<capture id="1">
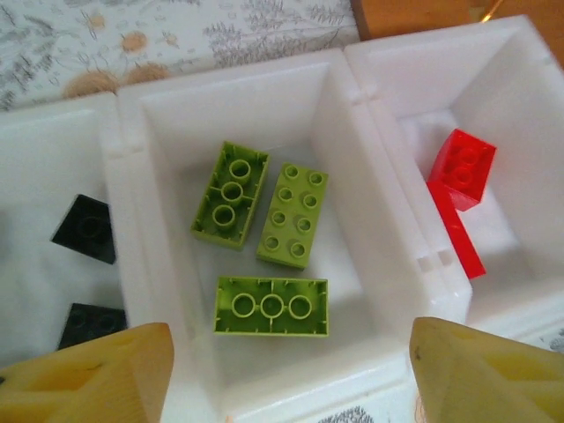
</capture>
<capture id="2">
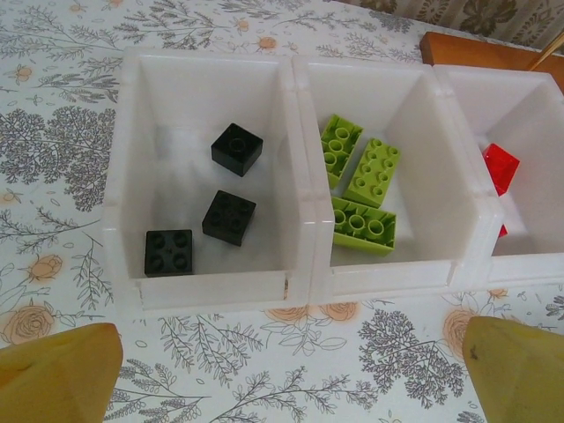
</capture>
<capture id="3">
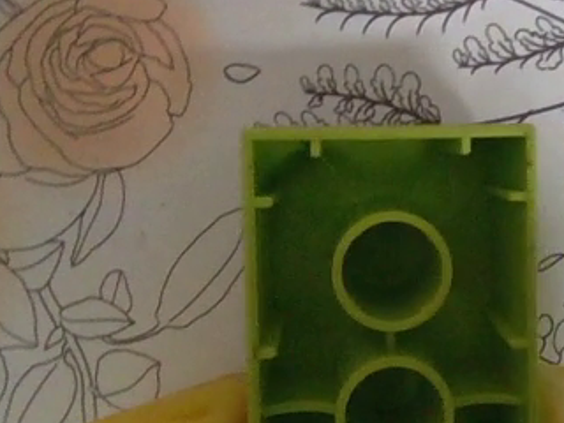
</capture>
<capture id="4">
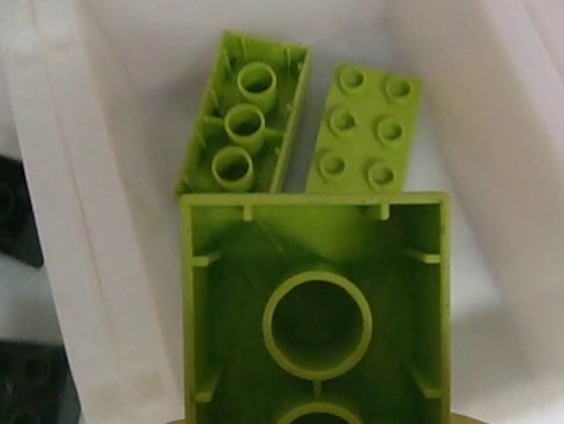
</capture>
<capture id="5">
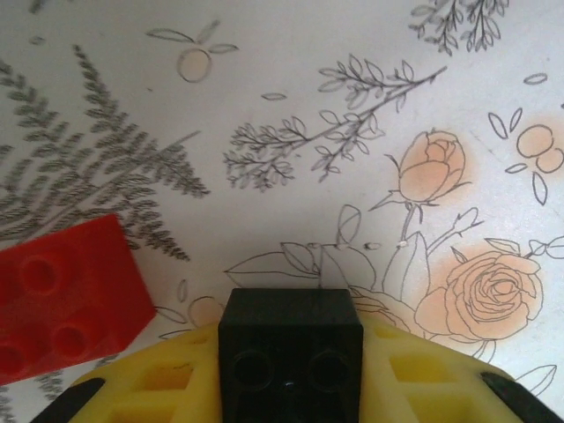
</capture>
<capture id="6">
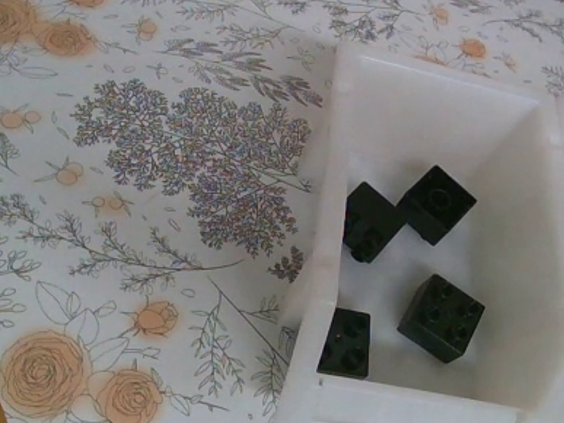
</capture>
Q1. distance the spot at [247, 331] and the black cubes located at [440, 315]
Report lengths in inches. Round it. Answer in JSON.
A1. {"value_in": 4}

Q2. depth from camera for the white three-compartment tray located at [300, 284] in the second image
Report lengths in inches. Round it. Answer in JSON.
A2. {"value_in": 9}

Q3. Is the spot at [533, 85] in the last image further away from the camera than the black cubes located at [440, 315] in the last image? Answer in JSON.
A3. {"value": true}

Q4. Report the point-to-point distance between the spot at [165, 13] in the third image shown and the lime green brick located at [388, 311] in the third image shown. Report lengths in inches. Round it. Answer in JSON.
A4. {"value_in": 2}

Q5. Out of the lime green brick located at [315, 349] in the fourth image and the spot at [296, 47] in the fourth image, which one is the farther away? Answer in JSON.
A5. {"value": "spot at [296, 47] in the fourth image"}

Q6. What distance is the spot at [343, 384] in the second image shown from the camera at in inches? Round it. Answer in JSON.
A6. {"value_in": 9}

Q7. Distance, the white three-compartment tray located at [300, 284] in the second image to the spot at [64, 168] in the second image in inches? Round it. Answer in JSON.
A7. {"value_in": 8}

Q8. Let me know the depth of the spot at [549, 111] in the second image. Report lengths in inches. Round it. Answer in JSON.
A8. {"value_in": 12}

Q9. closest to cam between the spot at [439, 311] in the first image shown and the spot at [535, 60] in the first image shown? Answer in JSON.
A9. {"value": "spot at [439, 311] in the first image shown"}

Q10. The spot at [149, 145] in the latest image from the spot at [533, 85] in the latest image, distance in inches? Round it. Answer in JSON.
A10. {"value_in": 11}

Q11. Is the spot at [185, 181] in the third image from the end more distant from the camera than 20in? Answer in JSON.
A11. {"value": false}

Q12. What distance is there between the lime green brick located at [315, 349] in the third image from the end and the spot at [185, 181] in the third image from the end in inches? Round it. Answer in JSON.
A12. {"value_in": 5}

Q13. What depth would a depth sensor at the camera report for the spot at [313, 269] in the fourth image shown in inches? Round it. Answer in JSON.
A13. {"value_in": 3}

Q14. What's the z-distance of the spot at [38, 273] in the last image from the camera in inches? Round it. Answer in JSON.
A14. {"value_in": 11}

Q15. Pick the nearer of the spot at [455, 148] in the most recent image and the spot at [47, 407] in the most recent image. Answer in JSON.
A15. {"value": "spot at [47, 407] in the most recent image"}

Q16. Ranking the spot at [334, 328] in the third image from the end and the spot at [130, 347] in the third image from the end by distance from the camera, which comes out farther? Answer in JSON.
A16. {"value": "spot at [130, 347] in the third image from the end"}

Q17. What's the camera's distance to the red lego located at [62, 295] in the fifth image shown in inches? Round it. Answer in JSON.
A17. {"value_in": 3}

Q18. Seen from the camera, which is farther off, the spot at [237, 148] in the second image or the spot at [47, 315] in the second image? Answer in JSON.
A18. {"value": "spot at [237, 148] in the second image"}

